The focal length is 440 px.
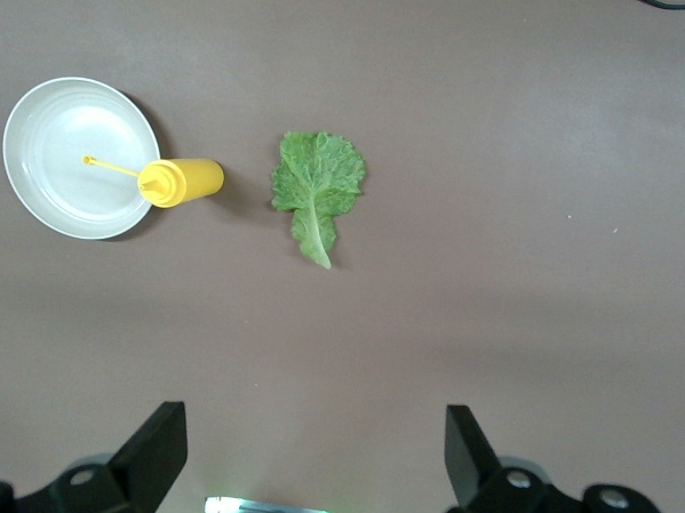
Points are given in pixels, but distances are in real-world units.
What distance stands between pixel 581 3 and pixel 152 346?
2.341 ft

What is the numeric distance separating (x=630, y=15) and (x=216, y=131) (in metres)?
0.526

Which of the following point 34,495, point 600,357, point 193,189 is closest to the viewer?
point 34,495

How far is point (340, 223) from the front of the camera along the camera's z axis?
1.924 feet

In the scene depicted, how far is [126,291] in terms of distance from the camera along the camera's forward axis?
0.616 metres

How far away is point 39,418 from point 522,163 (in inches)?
30.67

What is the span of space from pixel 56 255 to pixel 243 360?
29.3cm

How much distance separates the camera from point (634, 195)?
0.565m

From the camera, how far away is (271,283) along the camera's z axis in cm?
60.7

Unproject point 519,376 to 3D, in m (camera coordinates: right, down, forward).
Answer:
(0.252, 0.171, 0.623)

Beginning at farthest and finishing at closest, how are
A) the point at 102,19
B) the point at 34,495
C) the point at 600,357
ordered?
the point at 600,357 → the point at 102,19 → the point at 34,495

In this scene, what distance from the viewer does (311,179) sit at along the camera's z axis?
0.560 meters

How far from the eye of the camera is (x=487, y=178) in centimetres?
56.7

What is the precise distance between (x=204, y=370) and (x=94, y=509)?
22.48 inches

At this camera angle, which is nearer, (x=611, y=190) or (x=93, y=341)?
(x=611, y=190)

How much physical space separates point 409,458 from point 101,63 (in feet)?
2.245

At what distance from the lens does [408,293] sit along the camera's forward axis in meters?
0.603

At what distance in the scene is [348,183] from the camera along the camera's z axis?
56.4 cm

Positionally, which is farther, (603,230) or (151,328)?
(151,328)

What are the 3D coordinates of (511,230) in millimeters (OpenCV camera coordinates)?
(224, -35, 580)

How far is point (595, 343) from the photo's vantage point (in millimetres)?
609

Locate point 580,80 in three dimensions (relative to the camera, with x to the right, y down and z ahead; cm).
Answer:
(29.5, -21.8, 53.8)

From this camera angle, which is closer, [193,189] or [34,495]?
[34,495]
